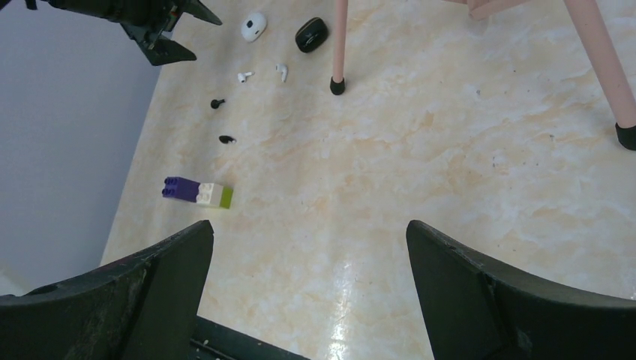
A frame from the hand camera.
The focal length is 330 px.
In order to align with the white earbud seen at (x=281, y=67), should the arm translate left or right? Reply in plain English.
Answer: For alignment with the white earbud seen at (x=281, y=67), the direction of travel is left.
